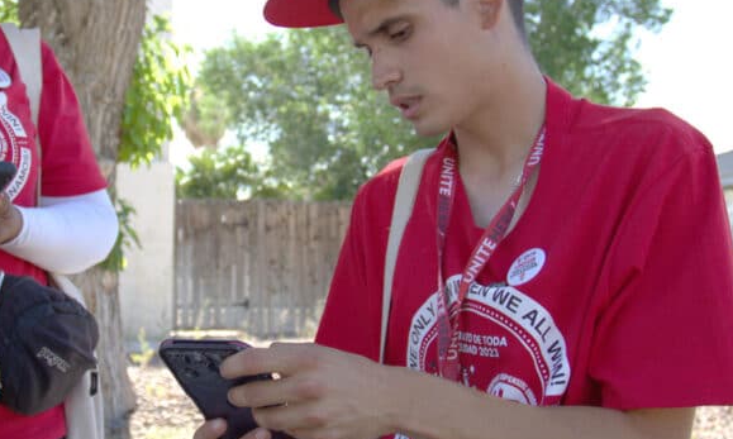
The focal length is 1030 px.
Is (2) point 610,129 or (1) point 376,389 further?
(2) point 610,129

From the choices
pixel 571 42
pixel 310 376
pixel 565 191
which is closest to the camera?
pixel 310 376

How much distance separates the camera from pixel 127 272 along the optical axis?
42.7ft

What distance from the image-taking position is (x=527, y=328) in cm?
162

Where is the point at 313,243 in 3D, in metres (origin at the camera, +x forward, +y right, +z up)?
(14.86, -0.77, -0.34)

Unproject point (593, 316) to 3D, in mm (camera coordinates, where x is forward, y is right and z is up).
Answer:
(1561, 329, -141)

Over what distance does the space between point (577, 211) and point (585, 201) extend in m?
0.02

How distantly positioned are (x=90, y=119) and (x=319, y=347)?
13.4 ft

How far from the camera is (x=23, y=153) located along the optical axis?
88.2 inches

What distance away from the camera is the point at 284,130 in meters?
21.2

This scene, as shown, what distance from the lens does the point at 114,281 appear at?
5.96 m

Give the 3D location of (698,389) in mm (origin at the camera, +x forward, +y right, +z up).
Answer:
(1463, 446, -228)

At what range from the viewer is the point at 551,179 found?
1.69 metres

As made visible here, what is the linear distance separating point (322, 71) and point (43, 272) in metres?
18.2

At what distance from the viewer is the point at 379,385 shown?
1373 mm

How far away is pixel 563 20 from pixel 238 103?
7.75 metres

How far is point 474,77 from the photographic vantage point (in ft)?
5.88

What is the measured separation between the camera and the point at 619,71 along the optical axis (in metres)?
19.2

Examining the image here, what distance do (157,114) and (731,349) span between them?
17.2 feet

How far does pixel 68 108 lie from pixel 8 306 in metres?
0.58

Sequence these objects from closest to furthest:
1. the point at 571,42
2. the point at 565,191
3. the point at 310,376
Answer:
the point at 310,376 < the point at 565,191 < the point at 571,42

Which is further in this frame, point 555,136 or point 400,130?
point 400,130
